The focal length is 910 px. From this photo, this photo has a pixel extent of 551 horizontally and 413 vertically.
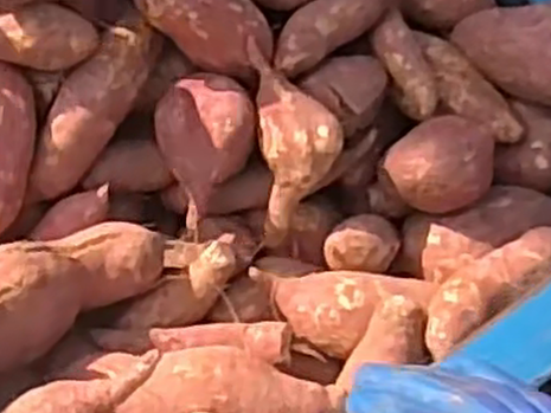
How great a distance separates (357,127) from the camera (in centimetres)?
76.1

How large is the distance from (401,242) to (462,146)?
109 millimetres

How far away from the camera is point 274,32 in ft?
2.47

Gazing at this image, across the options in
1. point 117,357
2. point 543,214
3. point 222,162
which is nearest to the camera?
point 117,357

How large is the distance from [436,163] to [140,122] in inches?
9.29

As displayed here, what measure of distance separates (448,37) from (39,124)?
370mm

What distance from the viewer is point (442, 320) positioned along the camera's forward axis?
673 millimetres

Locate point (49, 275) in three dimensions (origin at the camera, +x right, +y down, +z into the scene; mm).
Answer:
(-153, 47, 609)

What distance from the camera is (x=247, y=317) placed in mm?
724

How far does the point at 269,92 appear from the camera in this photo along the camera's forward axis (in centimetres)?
72.3

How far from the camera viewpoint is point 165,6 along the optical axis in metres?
0.69

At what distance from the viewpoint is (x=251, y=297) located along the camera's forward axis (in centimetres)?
72.6

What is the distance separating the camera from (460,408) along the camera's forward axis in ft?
1.34

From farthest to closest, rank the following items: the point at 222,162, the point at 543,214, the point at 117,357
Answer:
1. the point at 543,214
2. the point at 222,162
3. the point at 117,357

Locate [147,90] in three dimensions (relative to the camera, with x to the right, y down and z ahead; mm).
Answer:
(-105, -95, 740)

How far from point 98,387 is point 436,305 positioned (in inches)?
10.16

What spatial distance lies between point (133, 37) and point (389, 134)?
0.23 metres

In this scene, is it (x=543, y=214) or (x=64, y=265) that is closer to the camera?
(x=64, y=265)

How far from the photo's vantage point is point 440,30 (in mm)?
828

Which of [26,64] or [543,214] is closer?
[26,64]

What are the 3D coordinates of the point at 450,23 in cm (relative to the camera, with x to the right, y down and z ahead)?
(15.2, -16.2, 82.2)

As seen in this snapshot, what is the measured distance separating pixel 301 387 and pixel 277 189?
16.4 centimetres
